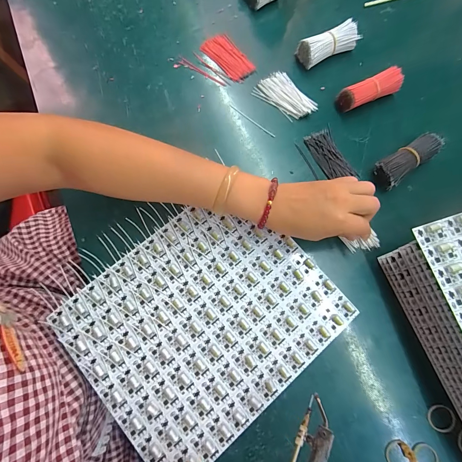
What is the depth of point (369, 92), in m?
0.39
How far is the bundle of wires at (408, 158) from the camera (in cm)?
37.6
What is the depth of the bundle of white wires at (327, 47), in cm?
41.8
